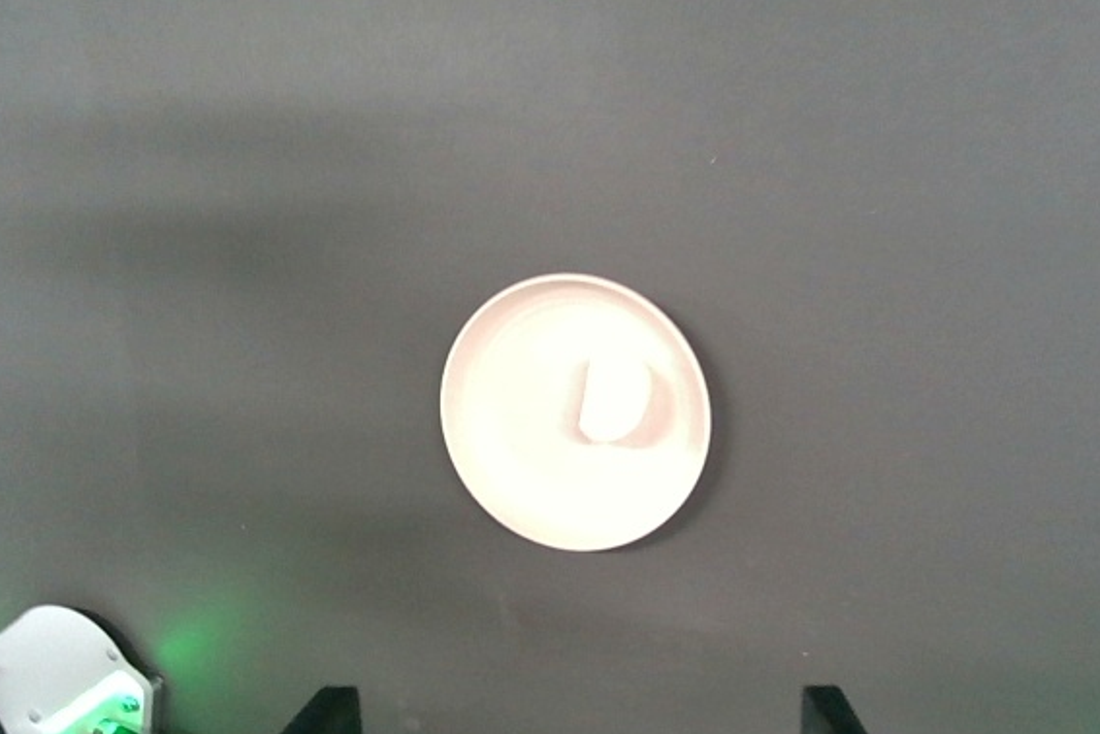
Q: To pick up the bun, how wide is it across?
A: 4.5 cm
Q: Exceeds 30 cm in width: the plate? (Y/N)
A: N
